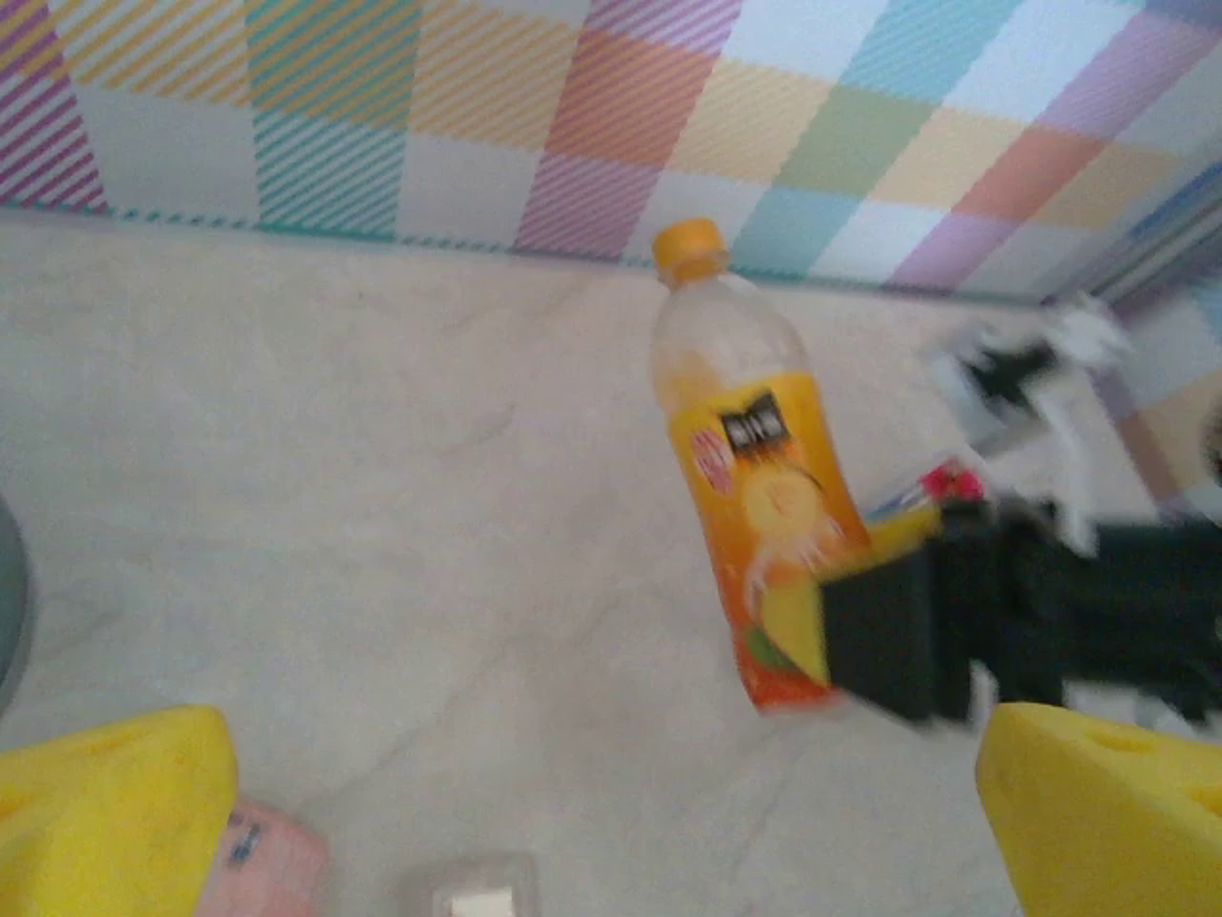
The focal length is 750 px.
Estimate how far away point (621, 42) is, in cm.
43.2
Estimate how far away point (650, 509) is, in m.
0.483
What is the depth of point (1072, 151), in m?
0.579
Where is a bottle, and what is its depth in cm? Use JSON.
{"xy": [736, 390], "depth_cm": 28.8}
